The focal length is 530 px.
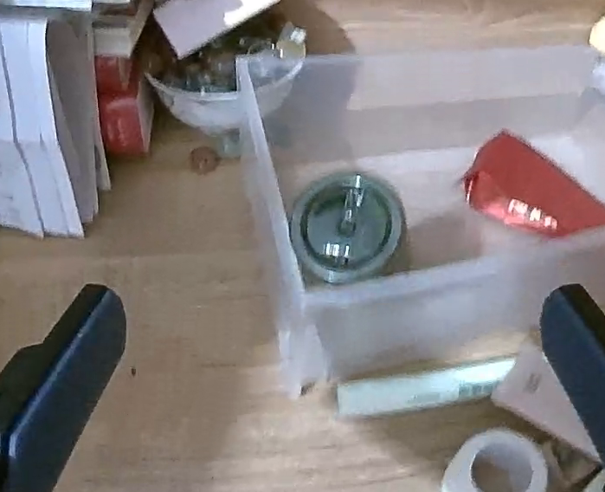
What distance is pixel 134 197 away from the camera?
313 millimetres

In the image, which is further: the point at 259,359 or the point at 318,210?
the point at 259,359

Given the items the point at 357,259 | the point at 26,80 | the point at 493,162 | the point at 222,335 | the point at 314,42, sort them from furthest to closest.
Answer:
the point at 314,42
the point at 493,162
the point at 222,335
the point at 26,80
the point at 357,259

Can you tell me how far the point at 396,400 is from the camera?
0.22 m

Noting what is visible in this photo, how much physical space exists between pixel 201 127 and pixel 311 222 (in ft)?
0.56

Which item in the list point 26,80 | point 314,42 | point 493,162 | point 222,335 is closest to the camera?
point 26,80

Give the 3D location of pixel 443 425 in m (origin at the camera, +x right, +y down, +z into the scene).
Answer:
(0.061, 0.083, 0.224)

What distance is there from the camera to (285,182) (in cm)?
32.5

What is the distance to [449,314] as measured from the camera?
21.3 centimetres

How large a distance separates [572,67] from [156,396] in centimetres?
33.0

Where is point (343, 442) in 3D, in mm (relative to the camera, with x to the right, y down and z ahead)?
(16, 86, 220)

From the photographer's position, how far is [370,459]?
215 mm

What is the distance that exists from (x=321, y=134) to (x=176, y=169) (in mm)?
95

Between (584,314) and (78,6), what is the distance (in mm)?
231

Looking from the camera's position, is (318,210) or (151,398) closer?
(318,210)

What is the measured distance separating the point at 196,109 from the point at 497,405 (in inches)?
9.21

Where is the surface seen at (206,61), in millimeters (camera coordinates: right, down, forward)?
(-60, -111, 306)

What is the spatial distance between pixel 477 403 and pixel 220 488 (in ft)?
0.39

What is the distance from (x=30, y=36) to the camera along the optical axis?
0.20 meters

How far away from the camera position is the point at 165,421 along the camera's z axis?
0.22m

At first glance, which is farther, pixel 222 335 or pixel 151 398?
pixel 222 335

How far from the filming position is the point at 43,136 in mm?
231

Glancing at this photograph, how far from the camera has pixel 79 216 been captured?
274mm
